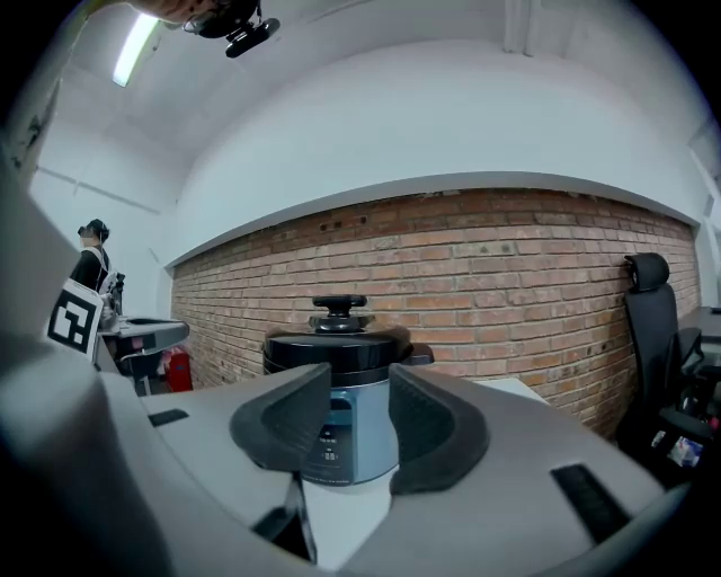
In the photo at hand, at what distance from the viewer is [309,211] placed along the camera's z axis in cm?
70.8

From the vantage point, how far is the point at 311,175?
63.1 centimetres

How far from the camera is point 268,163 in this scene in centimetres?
75.6

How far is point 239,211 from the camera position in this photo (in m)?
0.79

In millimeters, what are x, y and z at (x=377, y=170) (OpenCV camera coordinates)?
(62, -396, 531)

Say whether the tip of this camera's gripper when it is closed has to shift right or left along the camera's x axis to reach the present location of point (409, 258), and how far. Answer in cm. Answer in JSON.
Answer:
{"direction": "right", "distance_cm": 18.6}

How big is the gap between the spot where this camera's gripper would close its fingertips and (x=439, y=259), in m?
0.56

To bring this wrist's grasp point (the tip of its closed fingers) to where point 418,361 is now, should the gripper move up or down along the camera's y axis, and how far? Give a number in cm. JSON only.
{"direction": "down", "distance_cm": 5.5}

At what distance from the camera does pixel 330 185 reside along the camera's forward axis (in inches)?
23.33

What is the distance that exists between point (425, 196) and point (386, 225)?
7.68 inches

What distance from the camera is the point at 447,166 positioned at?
452mm

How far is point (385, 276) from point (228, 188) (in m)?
1.19

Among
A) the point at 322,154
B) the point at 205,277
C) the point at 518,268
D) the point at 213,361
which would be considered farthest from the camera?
the point at 205,277

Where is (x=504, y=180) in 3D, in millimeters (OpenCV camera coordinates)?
(501, -360, 436)

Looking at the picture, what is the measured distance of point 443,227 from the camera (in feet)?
1.88

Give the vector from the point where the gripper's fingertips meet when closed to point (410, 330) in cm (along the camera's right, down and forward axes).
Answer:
(18.2, 10.8, 46.1)

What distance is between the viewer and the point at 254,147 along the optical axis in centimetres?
86.3

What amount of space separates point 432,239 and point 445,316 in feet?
0.91

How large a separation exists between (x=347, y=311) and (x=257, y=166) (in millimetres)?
1071

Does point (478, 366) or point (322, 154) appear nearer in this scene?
point (478, 366)

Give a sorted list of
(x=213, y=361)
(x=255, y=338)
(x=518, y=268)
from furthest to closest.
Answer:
(x=213, y=361)
(x=255, y=338)
(x=518, y=268)

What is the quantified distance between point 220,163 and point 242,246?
0.91m

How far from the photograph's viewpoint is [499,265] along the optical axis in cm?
49.2

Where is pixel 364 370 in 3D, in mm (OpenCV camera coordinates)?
(5, 99, 185)

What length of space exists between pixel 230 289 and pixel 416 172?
3.948 ft

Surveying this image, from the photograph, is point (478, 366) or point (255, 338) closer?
point (478, 366)

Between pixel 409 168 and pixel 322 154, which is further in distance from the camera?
pixel 322 154
